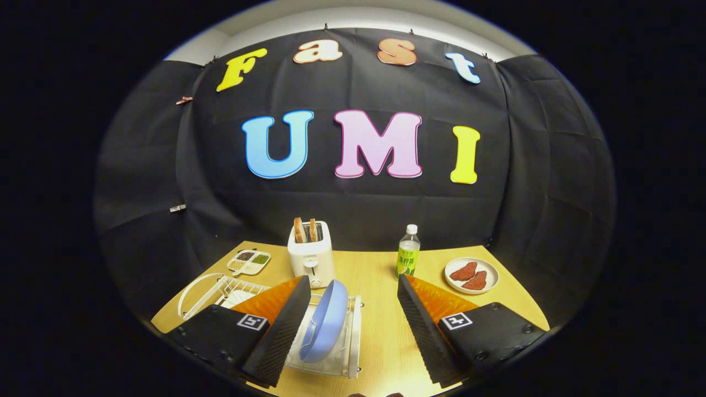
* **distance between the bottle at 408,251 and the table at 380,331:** 24.9 cm
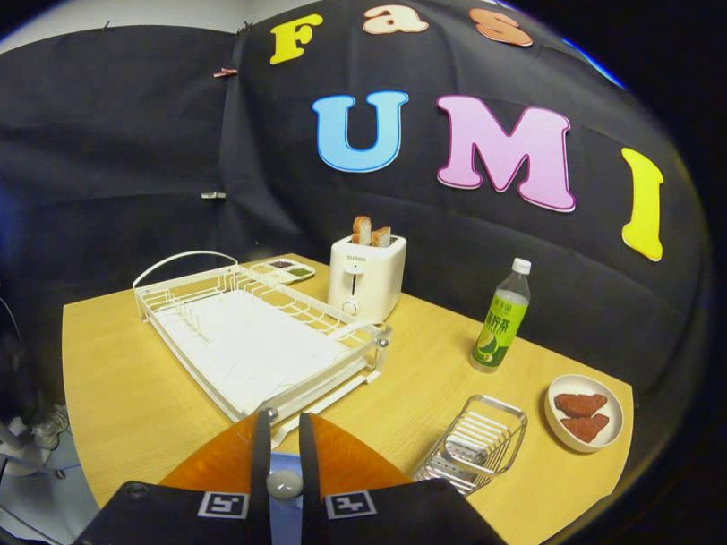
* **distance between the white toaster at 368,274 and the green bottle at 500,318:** 23.7 cm
